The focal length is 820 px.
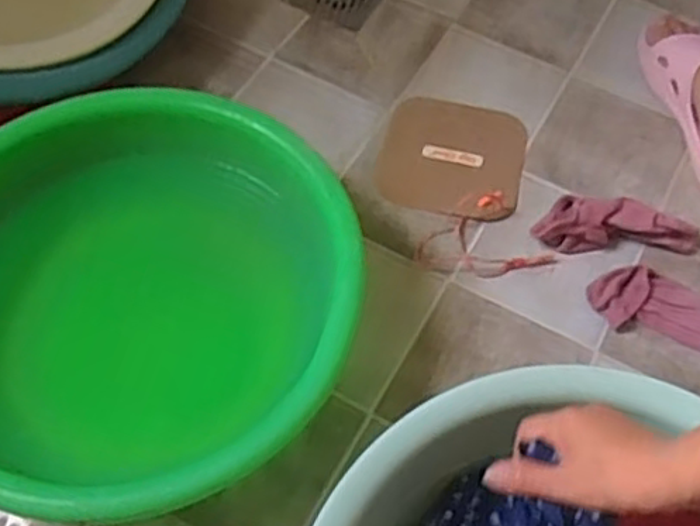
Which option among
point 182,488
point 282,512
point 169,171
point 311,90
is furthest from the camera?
point 311,90

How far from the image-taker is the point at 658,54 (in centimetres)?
86.1

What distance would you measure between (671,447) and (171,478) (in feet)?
1.090

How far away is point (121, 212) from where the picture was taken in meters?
0.768

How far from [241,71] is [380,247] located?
0.273m

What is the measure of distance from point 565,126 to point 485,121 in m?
0.087

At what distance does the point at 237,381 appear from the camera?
779 millimetres

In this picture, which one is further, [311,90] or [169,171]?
[311,90]

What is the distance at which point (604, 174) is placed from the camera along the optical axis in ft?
2.729

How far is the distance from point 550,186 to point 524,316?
0.489 ft

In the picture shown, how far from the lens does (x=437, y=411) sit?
22.98 inches

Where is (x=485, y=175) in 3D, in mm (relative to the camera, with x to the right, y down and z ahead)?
(139, -89, 831)

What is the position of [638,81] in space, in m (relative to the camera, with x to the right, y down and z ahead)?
(0.327, -0.206, 0.903)

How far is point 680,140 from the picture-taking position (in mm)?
842

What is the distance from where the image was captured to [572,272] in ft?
2.529

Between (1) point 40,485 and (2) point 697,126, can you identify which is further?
(2) point 697,126

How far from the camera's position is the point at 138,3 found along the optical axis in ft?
2.723

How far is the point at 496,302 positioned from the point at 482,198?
0.106 m

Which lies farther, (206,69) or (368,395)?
(206,69)

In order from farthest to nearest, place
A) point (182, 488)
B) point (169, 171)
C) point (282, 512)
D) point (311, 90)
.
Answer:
point (311, 90) > point (169, 171) > point (282, 512) > point (182, 488)

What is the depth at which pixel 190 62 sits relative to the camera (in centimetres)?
91.8

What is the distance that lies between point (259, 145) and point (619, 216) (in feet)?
1.119

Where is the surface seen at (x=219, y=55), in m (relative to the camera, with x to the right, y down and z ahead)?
(-0.144, -0.230, 0.929)
